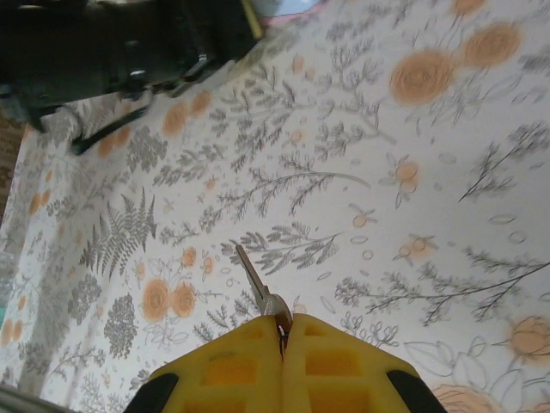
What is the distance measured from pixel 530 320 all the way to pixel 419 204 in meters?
0.08

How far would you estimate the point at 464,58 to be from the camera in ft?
0.67

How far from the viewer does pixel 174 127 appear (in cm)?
37.0

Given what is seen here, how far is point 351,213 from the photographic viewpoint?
224 mm

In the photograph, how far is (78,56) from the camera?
20.2cm

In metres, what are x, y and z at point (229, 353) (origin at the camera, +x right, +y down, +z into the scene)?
(-0.010, 0.031, 0.071)

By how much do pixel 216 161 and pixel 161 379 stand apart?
26.7 cm

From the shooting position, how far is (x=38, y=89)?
7.74 inches

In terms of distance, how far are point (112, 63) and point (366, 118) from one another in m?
0.17

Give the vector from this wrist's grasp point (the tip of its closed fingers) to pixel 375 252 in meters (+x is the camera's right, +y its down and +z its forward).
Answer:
(0.060, -0.007, 0.116)

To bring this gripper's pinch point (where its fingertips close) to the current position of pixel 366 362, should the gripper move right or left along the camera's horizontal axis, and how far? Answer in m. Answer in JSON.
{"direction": "right", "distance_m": 0.017}

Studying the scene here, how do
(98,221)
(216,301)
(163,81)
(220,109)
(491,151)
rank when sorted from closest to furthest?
(491,151) → (163,81) → (216,301) → (220,109) → (98,221)

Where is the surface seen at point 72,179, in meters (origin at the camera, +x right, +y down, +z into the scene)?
(-0.305, -0.040, 0.494)

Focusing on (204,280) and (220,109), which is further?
(220,109)

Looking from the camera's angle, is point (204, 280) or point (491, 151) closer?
point (491, 151)

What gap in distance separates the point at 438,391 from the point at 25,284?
0.57m

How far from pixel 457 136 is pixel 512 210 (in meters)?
0.05

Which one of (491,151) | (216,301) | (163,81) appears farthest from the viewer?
(216,301)

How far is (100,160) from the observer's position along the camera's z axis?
0.46 m

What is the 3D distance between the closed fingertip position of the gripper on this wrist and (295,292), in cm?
14.5

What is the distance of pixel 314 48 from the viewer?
0.28 meters

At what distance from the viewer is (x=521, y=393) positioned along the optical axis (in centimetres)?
15.4

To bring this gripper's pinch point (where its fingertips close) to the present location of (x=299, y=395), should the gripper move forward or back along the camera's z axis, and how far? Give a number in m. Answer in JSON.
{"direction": "back", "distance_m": 0.036}

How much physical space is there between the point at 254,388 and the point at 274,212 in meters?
0.20

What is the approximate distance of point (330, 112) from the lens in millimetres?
254

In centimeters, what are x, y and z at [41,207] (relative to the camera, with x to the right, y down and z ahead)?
(-38.2, 0.3, 53.7)

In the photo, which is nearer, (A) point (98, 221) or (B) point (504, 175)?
(B) point (504, 175)
